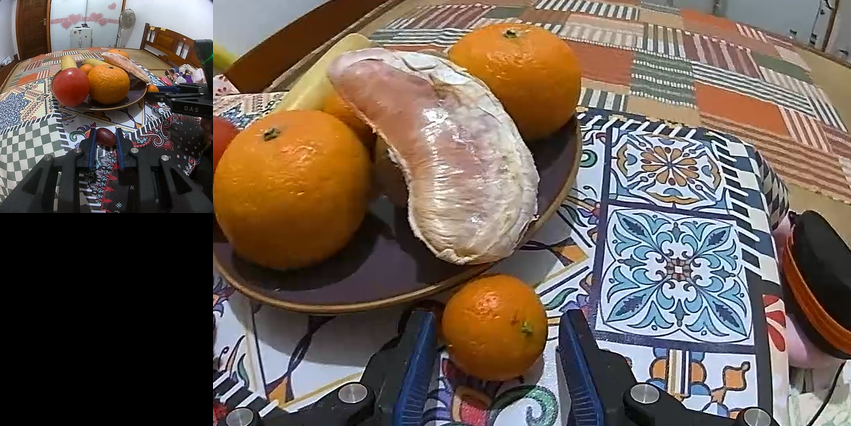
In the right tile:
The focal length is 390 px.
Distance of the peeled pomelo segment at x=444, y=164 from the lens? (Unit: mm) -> roughly 122mm
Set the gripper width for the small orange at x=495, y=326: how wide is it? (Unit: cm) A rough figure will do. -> roughly 3cm
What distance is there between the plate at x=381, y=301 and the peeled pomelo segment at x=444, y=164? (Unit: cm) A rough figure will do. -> roughly 5cm
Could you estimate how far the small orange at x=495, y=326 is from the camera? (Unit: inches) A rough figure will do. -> roughly 4in
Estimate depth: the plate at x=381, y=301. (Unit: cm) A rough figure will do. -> roughly 11cm
